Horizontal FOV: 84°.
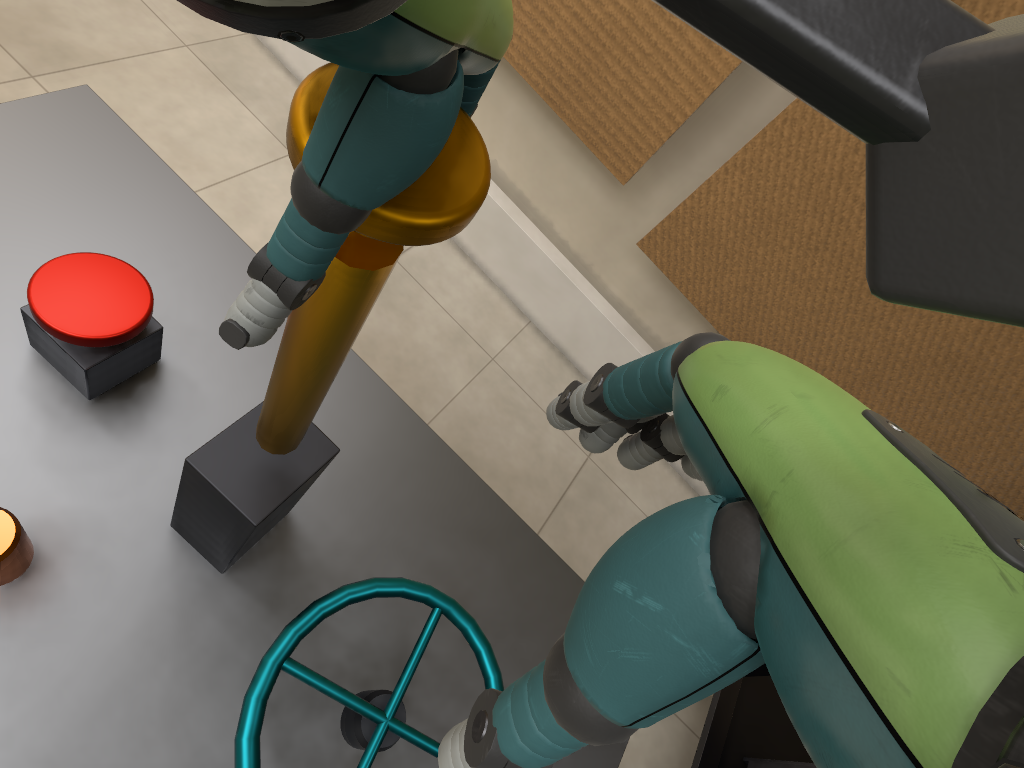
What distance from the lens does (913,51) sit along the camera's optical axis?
0.05 meters

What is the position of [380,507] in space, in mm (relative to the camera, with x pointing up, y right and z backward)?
(-166, -176, -770)

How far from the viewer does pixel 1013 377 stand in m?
1.44

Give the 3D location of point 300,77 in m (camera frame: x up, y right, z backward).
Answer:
(1.149, -0.793, -2.151)

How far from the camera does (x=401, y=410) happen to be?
84.9 cm

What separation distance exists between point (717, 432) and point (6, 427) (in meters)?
0.75

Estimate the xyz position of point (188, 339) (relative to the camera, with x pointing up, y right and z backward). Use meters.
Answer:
(0.057, -0.414, -0.735)

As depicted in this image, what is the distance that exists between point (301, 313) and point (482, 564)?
61.4 centimetres

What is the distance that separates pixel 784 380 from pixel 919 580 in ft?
0.15

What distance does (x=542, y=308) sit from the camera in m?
2.18

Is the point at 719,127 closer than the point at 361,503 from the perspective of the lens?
No

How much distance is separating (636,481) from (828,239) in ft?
3.52

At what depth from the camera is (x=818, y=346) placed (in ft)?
5.41

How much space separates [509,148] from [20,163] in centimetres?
152.0

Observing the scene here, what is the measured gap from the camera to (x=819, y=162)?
4.550ft

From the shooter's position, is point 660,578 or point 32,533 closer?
point 660,578

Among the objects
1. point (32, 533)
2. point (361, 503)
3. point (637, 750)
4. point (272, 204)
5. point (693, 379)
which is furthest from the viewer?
point (272, 204)

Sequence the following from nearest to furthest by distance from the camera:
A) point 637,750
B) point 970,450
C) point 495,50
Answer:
point 495,50, point 970,450, point 637,750

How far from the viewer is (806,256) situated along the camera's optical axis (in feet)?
5.00

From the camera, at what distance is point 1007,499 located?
1618mm

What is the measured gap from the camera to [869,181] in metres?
0.06

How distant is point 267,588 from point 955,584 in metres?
0.71
